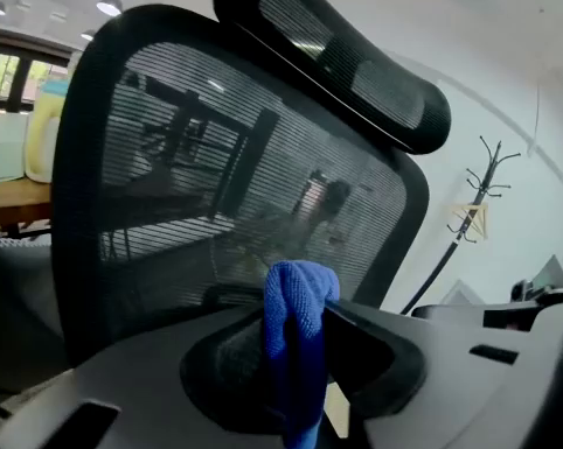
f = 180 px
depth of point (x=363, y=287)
It's roughly 30.0 centimetres from the lens.
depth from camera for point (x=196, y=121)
Roughly 14.1 centimetres from the viewpoint.
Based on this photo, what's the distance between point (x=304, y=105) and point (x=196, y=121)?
About 11.6 centimetres apart.
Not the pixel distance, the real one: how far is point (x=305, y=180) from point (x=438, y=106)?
They're about 24.9 centimetres apart.
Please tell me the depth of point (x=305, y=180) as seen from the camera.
Depth: 20.2 centimetres.
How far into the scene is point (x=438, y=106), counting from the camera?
Looks like 17.7 centimetres.
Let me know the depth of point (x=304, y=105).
Maybe 17.4 centimetres.
